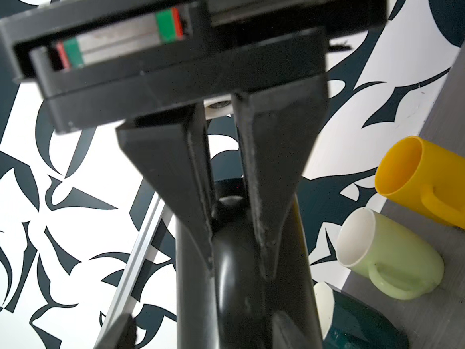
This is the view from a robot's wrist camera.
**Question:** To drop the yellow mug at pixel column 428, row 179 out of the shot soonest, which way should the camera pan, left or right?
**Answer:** Left.

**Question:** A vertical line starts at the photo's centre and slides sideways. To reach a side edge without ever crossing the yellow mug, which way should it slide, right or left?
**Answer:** Left.

